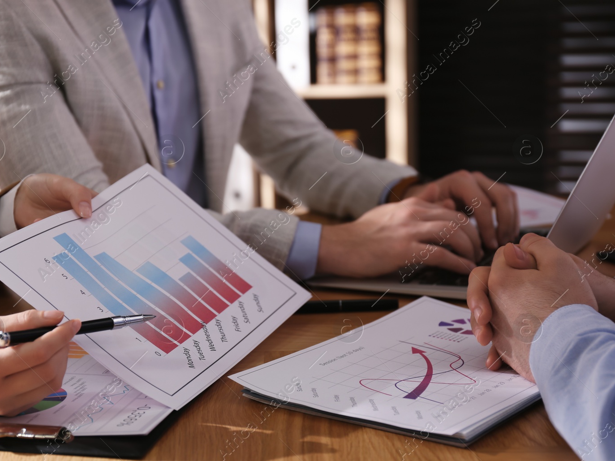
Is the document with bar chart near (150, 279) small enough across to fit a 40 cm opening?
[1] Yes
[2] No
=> [1] Yes
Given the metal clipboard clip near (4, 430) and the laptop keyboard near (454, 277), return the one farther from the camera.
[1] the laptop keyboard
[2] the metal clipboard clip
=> [1] the laptop keyboard
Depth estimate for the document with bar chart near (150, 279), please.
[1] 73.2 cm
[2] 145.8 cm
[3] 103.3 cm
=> [1] 73.2 cm
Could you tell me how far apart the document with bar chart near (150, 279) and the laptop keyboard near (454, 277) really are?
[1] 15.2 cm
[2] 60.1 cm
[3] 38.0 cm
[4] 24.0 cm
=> [3] 38.0 cm
